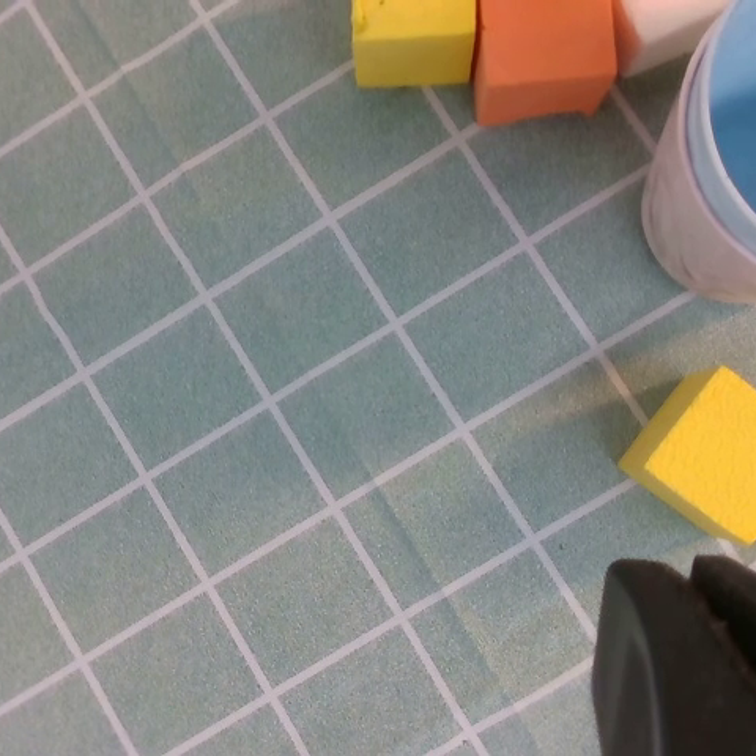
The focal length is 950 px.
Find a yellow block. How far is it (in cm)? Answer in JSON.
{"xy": [410, 43], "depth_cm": 28.7}
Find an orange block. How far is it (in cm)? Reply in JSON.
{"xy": [547, 51], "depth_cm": 27.9}
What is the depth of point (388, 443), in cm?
31.0
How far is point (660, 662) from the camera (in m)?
0.091
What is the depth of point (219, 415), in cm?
31.7
